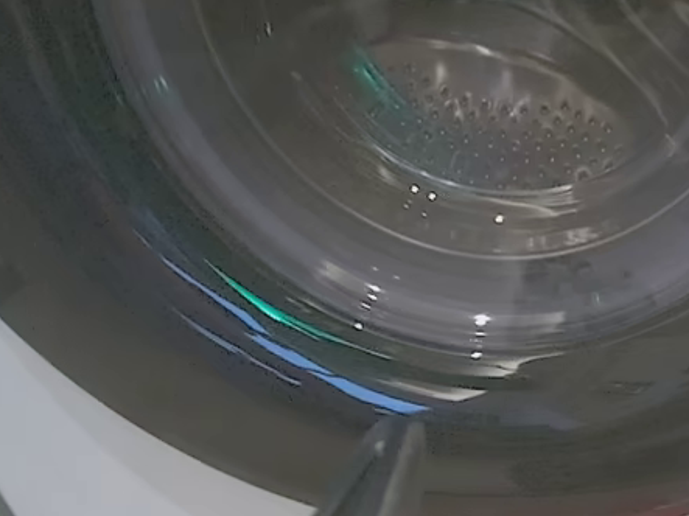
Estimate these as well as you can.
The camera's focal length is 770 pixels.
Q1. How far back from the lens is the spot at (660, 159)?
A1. 33.9 centimetres

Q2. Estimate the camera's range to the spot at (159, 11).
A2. 35.9 centimetres

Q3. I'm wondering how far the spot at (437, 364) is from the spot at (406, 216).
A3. 7.5 centimetres

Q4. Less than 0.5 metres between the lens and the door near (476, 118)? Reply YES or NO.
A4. YES

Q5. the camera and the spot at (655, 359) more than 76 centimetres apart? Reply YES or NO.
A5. NO

